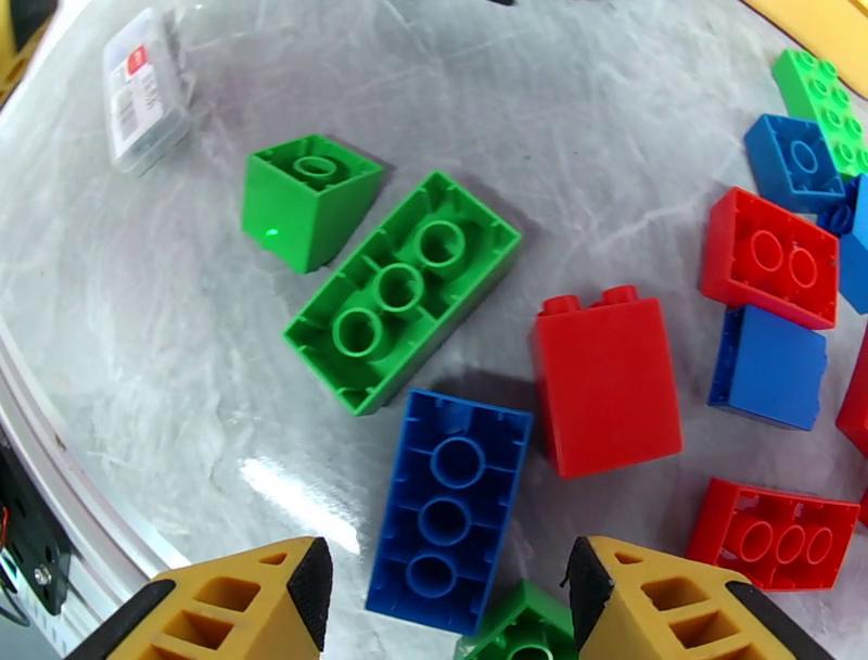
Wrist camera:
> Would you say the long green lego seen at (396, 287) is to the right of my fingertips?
No.
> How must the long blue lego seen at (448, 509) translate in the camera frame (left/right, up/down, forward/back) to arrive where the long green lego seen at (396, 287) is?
Left: 1.4 centimeters, then up: 5.9 centimeters, then forward: 1.1 centimeters.
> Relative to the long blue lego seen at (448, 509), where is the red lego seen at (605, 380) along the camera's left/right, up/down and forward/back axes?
Right: 3.6 centimeters, then up: 3.5 centimeters, then back: 1.3 centimeters.
